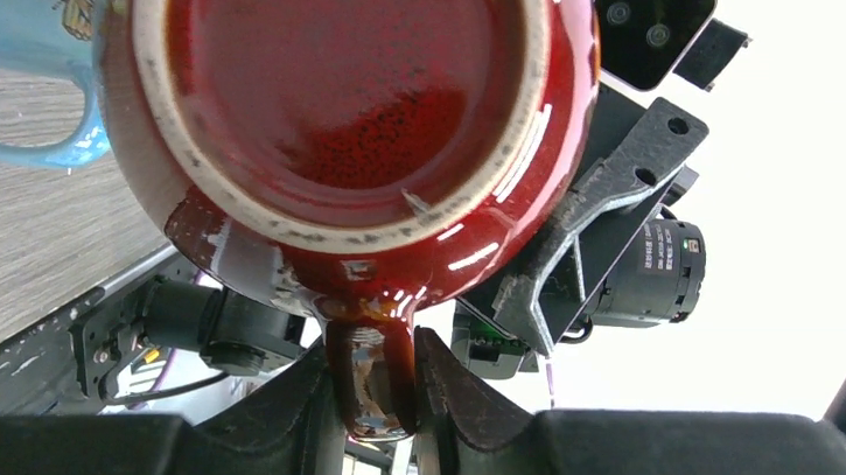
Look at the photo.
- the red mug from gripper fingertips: 6.9 cm
